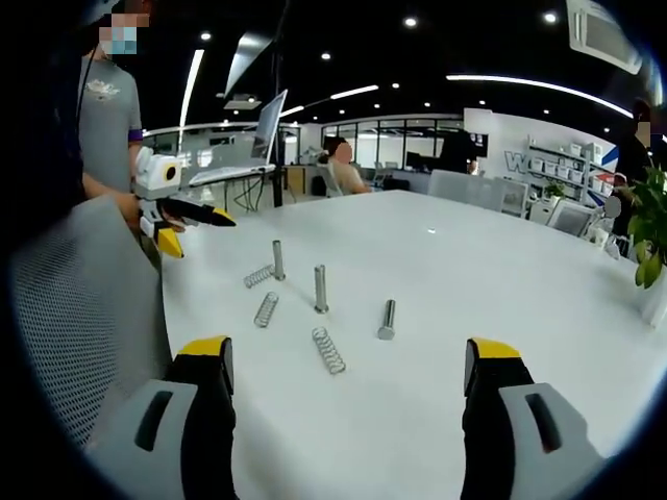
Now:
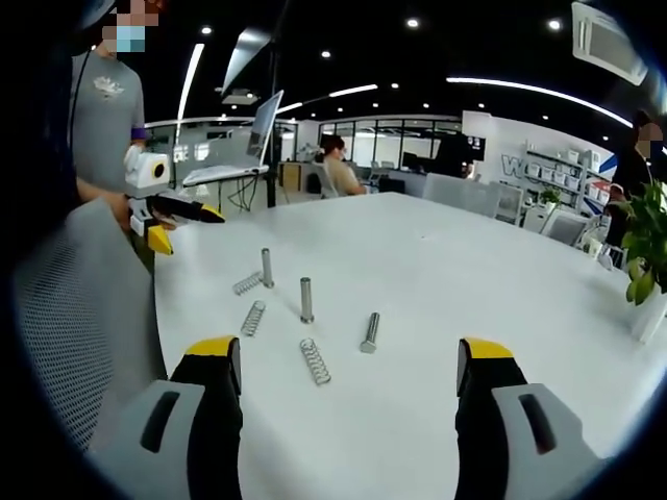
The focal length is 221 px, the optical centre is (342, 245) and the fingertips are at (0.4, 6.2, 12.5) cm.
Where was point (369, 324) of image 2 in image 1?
[385, 310]
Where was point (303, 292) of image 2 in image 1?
[317, 281]
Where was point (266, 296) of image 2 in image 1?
[278, 288]
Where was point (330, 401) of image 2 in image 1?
[344, 391]
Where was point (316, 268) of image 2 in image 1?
[327, 260]
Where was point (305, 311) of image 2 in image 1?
[320, 301]
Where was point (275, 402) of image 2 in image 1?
[288, 394]
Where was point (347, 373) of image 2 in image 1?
[363, 361]
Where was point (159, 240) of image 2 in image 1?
[170, 242]
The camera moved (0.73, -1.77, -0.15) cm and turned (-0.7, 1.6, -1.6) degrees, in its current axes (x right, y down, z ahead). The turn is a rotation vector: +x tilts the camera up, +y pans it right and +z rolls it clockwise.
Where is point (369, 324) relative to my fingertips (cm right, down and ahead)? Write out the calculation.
Match in image 1: (385, 310)
Lens distortion: too large to triangulate
Depth ~ 25.0 cm
Right of the camera ~ 3.3 cm
Down from the camera ~ 9.4 cm
From the fingertips = (right, down, depth) - fingertips = (3.3, 9.4, 25.0) - (0.4, 6.2, 12.5) = (2.9, 3.2, 12.5) cm
Between the fingers? no
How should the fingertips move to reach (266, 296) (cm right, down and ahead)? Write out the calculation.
Match in image 1: (278, 288)
Lens distortion: too large to triangulate
Depth ~ 29.5 cm
Right of the camera ~ -10.8 cm
Down from the camera ~ 7.3 cm
From the fingertips = (right, down, depth) - fingertips = (-10.8, 7.3, 29.5) - (0.4, 6.2, 12.5) = (-11.2, 1.1, 17.0) cm
Between the fingers? no
